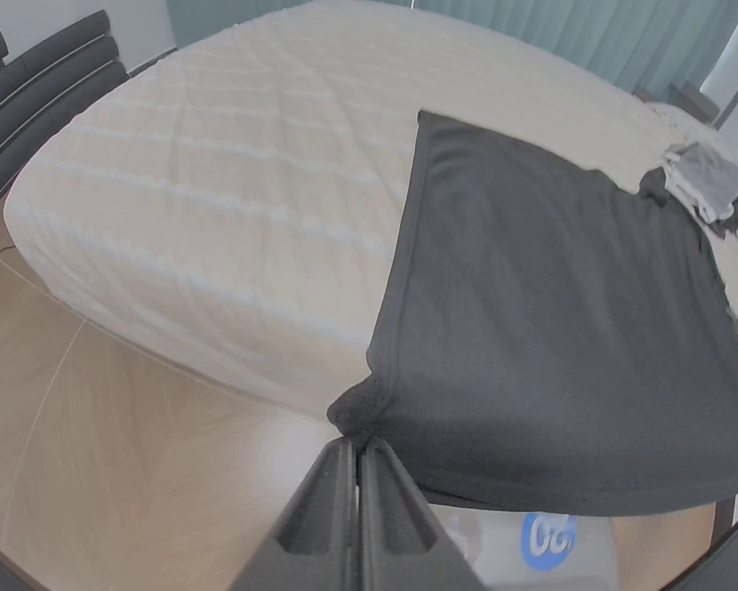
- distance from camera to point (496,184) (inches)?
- about 11.4 in
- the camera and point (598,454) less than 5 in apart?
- no
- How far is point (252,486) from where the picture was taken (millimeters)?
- about 475 mm
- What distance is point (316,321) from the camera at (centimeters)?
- about 20.9 cm
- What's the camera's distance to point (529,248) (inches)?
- about 9.9 in
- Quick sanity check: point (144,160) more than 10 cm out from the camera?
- yes
